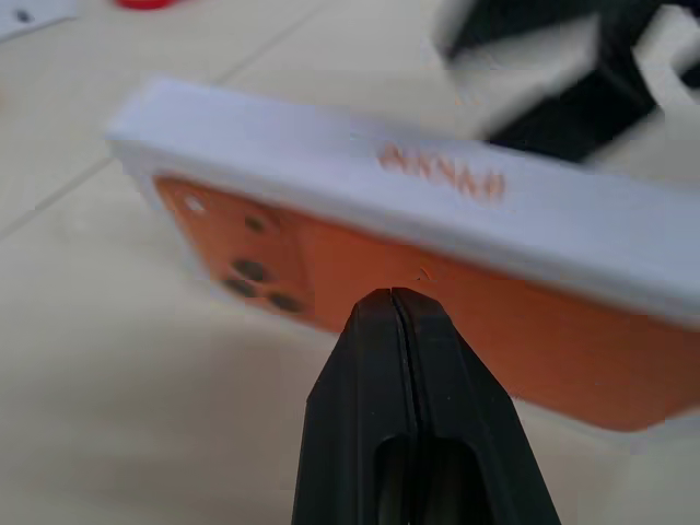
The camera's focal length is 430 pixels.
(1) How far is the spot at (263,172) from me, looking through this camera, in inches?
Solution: 4.4 inches
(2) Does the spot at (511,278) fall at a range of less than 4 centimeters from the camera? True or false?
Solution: False
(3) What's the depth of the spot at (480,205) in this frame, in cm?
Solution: 10.3 centimeters
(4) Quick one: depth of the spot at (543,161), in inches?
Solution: 4.3 inches
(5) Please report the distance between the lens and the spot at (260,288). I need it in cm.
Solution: 16.6 centimeters
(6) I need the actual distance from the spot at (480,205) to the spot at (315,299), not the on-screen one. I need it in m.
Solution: 0.073 meters
